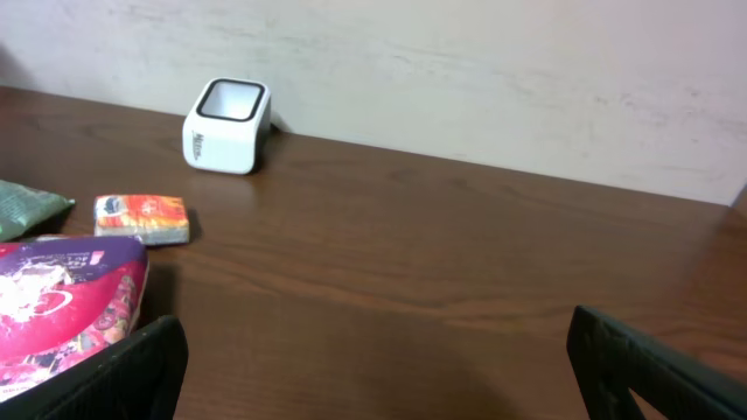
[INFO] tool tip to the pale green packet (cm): 37.4
